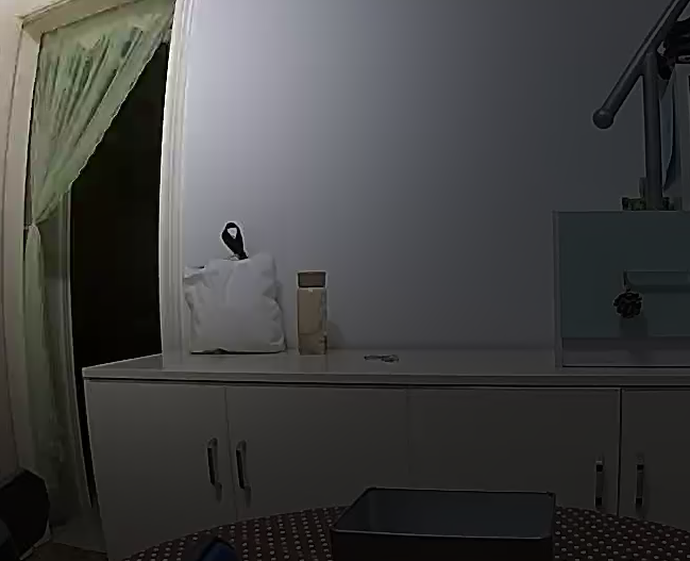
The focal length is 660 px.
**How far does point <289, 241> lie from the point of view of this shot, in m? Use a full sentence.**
In this image, the depth of point <289, 241> is roughly 1.7 m.

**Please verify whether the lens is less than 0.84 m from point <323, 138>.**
No.

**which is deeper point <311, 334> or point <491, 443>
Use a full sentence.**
In terms of distance to the camera, between point <311, 334> and point <491, 443> the larger belongs to point <311, 334>.

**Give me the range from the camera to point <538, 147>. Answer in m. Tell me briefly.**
The camera's distance to point <538, 147> comes out to 1.5 m.

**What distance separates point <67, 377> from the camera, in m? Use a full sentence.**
From the look of it, point <67, 377> is 2.5 m from the camera.

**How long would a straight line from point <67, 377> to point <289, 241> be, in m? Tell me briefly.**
distance from point <67, 377> to point <289, 241> is roughly 1.3 m

